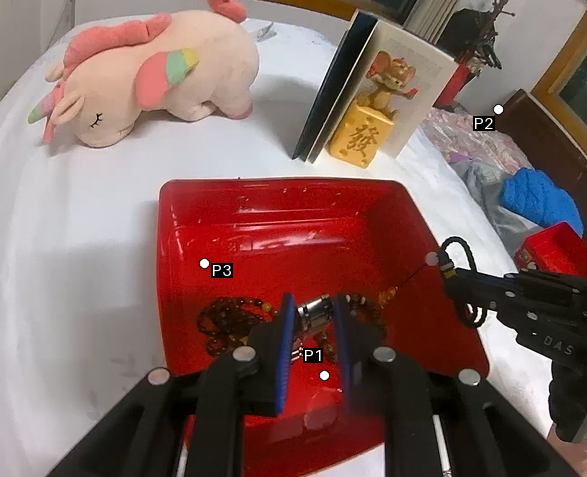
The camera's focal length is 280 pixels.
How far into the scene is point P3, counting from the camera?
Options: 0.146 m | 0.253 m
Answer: 0.253 m
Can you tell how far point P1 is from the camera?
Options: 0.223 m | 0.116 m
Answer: 0.223 m
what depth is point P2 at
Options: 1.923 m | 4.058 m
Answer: 1.923 m
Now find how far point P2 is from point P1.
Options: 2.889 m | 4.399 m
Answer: 2.889 m
